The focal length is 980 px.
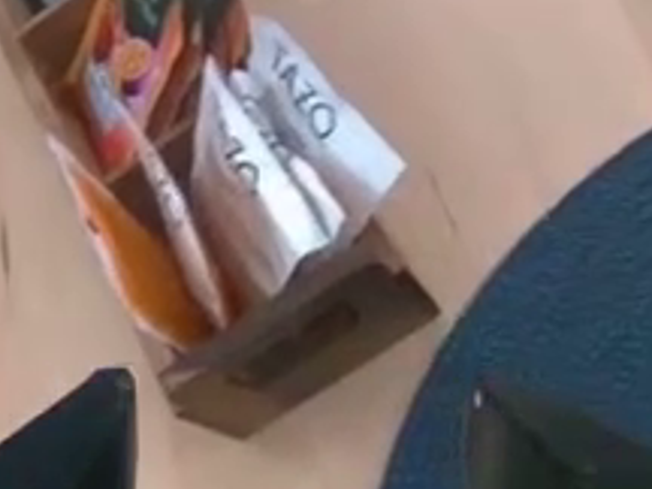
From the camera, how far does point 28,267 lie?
373 mm

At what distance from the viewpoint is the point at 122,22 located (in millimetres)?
320

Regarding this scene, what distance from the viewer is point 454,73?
339 mm

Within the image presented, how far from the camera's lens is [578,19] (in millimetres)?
330

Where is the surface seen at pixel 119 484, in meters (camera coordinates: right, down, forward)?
(-0.020, 0.024, 0.094)

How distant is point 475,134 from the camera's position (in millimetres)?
329

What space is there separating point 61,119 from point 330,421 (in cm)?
12.7

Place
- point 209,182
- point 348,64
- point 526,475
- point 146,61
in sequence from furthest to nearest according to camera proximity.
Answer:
point 348,64 → point 146,61 → point 209,182 → point 526,475

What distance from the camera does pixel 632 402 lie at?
284 mm

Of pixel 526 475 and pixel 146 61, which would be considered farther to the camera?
pixel 146 61

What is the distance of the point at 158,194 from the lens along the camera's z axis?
27.5 cm

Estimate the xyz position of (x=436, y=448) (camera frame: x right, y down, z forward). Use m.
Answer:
(0.032, 0.061, 0.298)

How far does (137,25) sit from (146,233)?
7.6 centimetres

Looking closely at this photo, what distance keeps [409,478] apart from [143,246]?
4.15 inches

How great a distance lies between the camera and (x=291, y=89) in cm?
27.7

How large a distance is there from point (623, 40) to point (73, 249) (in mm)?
205

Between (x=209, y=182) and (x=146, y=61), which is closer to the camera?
(x=209, y=182)

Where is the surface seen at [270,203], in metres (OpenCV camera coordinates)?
(-0.016, -0.011, 0.264)

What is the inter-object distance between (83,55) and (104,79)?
0.020 meters

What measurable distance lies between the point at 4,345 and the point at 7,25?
11.9 cm

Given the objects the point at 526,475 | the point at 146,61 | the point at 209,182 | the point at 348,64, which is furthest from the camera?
the point at 348,64

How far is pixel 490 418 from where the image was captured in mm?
103
